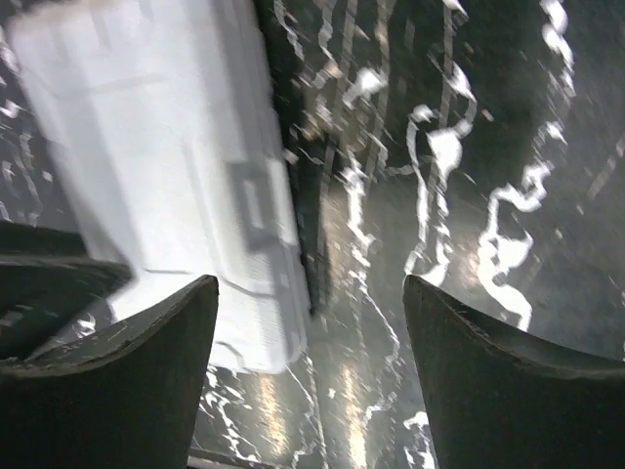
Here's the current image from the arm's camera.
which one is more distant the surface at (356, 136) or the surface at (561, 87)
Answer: the surface at (356, 136)
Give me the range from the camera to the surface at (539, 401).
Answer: 6.1 cm
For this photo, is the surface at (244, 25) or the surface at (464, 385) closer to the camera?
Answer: the surface at (464, 385)
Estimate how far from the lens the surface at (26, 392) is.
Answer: 5.0 cm
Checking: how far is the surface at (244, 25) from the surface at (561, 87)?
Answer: 13.6 cm
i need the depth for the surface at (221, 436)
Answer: 32.9 cm
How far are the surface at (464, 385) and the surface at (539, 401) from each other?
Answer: 3.1 cm
